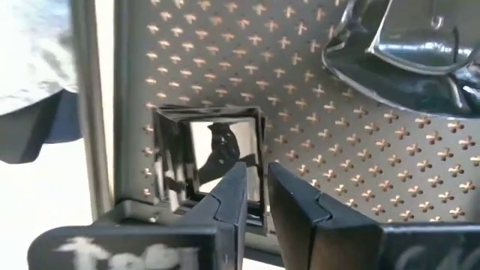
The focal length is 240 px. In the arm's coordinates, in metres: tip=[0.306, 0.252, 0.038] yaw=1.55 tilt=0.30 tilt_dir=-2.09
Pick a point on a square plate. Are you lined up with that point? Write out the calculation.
Square plate: at (211, 160)
Spot straight below the gripper: (274, 150)
Gap right in the image ≈ -0.037 m
Gap up in the image ≈ -0.007 m
Image right, in the arm's axes = (cos(yaw), sin(yaw)) = (cos(1.55), sin(1.55)) = (0.021, 1.000)
Image up, in the arm's axes = (-sin(yaw), cos(yaw)) = (-1.000, 0.021)
Move = gap right × image right + gap up × image up = -0.037 × (0.021, 1.000) + (-0.007) × (-1.000, 0.021) = (0.006, -0.037) m
Goal = tip + move = (0.306, 0.252) + (0.006, -0.037) = (0.312, 0.215) m
Length of the move = √(0.006² + (-0.037)²) = 0.037 m
Lined up (within 0.02 m)? 0.037 ≥ 0.02, so no
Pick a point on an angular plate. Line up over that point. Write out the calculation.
Angular plate: at (405, 52)
Spot straight below the gripper: (274, 150)
Gap right in the image ≈ 0.061 m
Gap up in the image ≈ 0.055 m
Image right, in the arm's axes = (cos(yaw), sin(yaw)) = (cos(1.55), sin(1.55)) = (0.021, 1.000)
Image up, in the arm's axes = (-sin(yaw), cos(yaw)) = (-1.000, 0.021)
Move = gap right × image right + gap up × image up = 0.061 × (0.021, 1.000) + 0.055 × (-1.000, 0.021) = (-0.054, 0.062) m
Goal = tip + move = (0.306, 0.252) + (-0.054, 0.062) = (0.252, 0.314) m
Length of the move = √((-0.054)² + 0.062²) = 0.082 m
Lined up before moving (within 0.02 m)? 0.082 ≥ 0.02, so no
